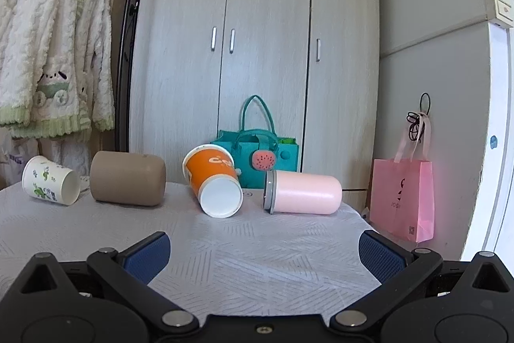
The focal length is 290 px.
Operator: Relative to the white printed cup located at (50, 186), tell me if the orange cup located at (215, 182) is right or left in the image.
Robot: right
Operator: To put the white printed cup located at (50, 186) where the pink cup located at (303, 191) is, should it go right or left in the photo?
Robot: right
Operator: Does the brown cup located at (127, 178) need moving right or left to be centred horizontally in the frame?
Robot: right
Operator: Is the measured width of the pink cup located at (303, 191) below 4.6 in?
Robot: yep
